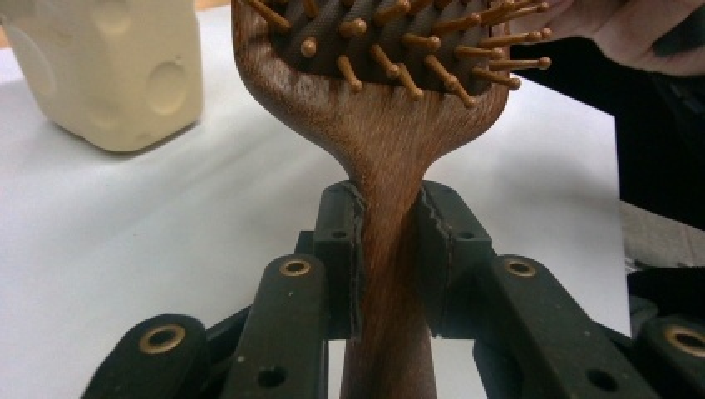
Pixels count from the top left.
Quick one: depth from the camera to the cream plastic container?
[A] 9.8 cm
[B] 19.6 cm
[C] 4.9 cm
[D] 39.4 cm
B
